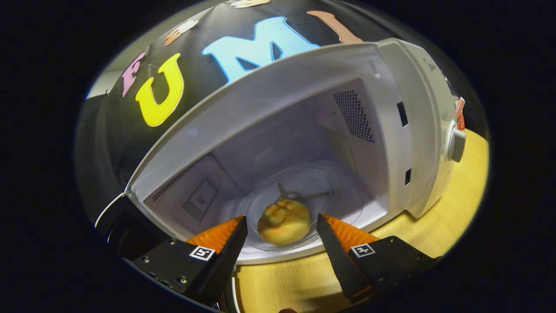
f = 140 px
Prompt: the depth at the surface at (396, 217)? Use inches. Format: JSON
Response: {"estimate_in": 5.2}

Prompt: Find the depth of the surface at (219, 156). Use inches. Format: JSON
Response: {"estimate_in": 12.2}

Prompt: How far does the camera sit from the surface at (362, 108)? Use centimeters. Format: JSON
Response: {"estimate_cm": 9.6}

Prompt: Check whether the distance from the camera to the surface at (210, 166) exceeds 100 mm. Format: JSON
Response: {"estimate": true}

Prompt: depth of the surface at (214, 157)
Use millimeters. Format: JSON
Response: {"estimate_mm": 307}

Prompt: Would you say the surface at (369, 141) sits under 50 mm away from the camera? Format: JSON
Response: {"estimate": false}

